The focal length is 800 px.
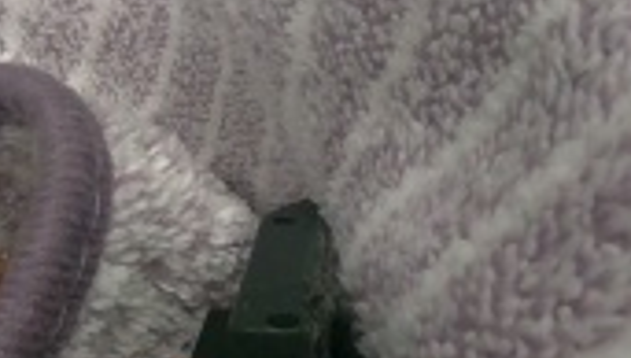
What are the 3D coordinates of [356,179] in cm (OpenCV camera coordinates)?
(0.5, 0.0, 8.8)

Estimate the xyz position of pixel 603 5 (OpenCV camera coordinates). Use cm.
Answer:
(2.3, -1.4, 6.3)

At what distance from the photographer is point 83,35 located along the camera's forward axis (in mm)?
118

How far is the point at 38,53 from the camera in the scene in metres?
0.119

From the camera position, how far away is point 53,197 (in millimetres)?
93

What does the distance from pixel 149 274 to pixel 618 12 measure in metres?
0.059

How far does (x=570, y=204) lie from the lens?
6.3 cm

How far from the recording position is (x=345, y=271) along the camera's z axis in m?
0.087

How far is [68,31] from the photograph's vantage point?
0.119 meters

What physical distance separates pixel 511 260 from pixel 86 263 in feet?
0.161

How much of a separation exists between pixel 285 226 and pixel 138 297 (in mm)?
19

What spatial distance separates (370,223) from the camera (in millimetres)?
84

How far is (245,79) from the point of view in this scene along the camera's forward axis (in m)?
0.102

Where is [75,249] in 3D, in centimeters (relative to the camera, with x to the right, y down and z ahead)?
(-2.7, 0.8, 9.1)

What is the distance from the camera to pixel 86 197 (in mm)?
93
